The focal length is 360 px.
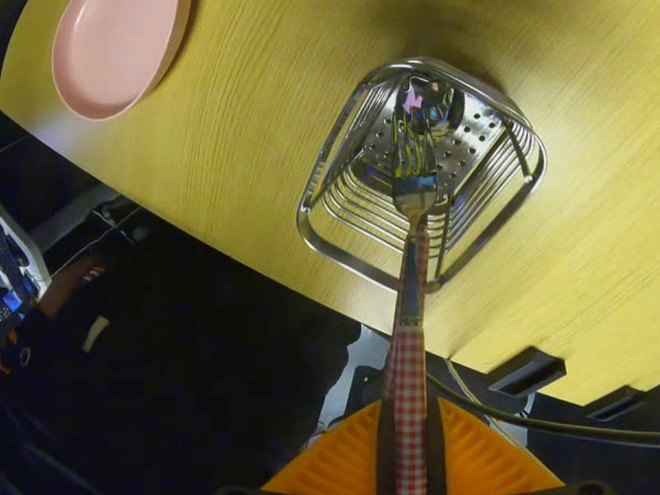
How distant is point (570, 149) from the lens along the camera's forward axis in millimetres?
179

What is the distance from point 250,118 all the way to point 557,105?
0.699 ft

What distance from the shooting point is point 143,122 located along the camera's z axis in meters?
0.297

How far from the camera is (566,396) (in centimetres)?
32.2

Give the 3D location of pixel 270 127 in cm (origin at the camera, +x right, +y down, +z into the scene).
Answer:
(-4.8, -10.1, 25.3)

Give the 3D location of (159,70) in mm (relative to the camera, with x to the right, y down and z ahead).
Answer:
(-156, -168, 245)

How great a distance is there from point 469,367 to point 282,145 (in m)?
0.318

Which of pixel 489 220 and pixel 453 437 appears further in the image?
pixel 489 220

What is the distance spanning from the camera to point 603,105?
152mm

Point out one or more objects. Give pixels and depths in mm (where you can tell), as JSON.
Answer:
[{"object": "wire cutlery holder", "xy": [471, 159]}, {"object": "pink plate", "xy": [119, 32]}, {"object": "yellow wooden table", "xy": [635, 126], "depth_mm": 149}, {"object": "spoon", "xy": [436, 103], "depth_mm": 186}, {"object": "fork", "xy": [410, 291]}]

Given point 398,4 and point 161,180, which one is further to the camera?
point 161,180

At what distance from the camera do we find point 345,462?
0.090 meters

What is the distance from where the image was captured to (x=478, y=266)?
0.260 meters

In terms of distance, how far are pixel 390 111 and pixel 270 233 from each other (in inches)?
6.59

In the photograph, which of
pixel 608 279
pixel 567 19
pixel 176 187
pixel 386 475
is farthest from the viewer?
pixel 176 187

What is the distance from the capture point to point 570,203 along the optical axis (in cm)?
20.0

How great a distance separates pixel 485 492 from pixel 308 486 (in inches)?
1.88

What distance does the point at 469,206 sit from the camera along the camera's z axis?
22.3cm
